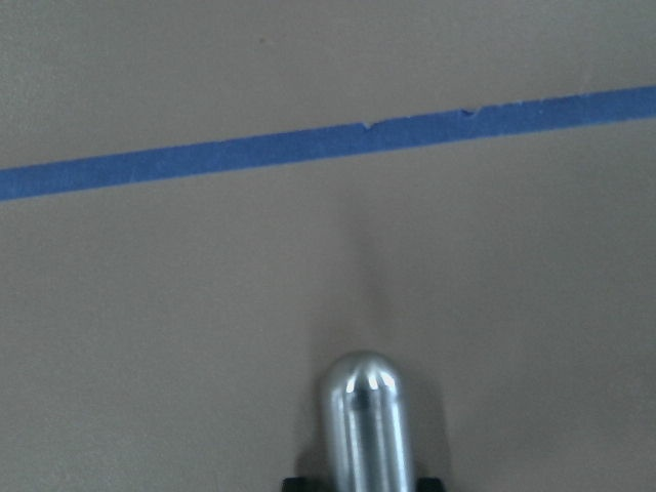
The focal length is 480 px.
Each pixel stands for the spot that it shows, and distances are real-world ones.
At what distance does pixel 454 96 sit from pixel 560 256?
0.060m

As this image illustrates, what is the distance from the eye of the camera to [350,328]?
0.153m

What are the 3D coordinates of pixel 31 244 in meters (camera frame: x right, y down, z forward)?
(-0.096, -0.001, 0.153)

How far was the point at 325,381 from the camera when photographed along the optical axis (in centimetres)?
15.2

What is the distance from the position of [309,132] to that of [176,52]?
4.8cm

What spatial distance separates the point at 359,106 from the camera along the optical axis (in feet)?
0.491

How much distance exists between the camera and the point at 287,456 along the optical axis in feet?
0.508

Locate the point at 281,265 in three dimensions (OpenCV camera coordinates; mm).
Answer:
(-15, 5, 152)

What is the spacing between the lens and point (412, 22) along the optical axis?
148mm

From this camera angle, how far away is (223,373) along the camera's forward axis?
154 mm

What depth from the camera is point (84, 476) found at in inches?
6.15

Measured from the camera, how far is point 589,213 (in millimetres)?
150

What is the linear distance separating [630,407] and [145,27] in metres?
0.196

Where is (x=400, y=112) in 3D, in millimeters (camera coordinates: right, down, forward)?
(22, -43, 150)

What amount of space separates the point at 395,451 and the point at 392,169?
0.283 ft

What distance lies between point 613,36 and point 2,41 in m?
0.192

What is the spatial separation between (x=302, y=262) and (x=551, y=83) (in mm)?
96

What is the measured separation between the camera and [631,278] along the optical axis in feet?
0.495
